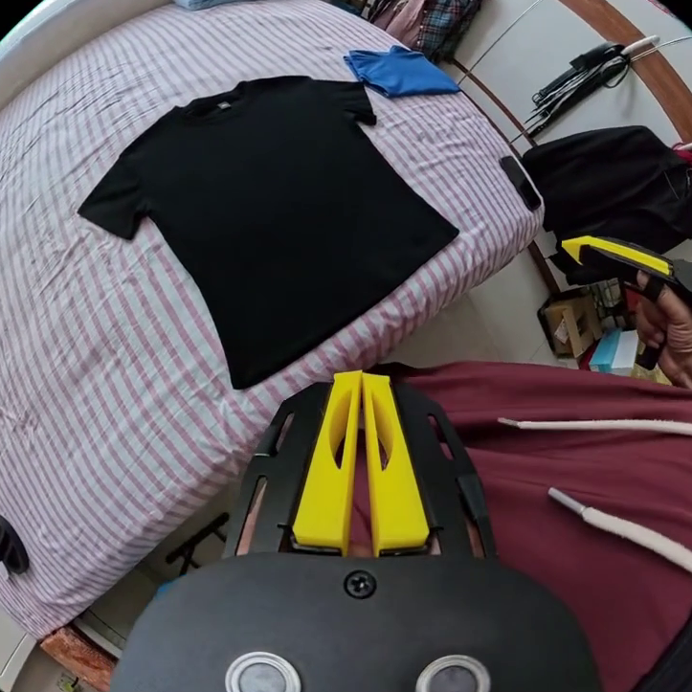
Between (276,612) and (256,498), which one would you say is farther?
(256,498)

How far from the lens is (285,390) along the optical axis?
0.45 metres

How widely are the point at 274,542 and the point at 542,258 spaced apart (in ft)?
6.50

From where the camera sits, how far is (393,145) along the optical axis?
1.859 ft

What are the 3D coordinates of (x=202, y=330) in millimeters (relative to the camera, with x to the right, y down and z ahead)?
(-250, -31, 432)

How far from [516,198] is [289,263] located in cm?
72.2

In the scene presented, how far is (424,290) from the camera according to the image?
1.759 feet

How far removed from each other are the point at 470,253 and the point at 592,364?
1.36 m

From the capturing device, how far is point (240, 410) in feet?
1.43

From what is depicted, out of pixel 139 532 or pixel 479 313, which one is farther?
pixel 479 313

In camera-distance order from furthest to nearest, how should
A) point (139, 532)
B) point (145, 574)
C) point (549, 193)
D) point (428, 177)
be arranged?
point (549, 193) > point (145, 574) > point (428, 177) > point (139, 532)

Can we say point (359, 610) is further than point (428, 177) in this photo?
No

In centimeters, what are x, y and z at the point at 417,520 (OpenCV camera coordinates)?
(1.9, 4.5, 5.9)

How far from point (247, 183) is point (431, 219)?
39.6cm

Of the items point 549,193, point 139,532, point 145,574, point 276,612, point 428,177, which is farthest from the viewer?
point 549,193

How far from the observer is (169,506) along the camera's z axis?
379mm

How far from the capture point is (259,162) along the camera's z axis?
0.48m

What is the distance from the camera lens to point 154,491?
14.62 inches

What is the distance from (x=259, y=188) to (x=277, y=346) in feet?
1.04

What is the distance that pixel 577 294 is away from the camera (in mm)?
1318

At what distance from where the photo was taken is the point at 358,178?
0.53 meters

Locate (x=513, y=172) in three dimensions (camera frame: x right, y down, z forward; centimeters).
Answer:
(52.9, -57.4, 67.2)

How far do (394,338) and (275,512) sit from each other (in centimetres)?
49.0
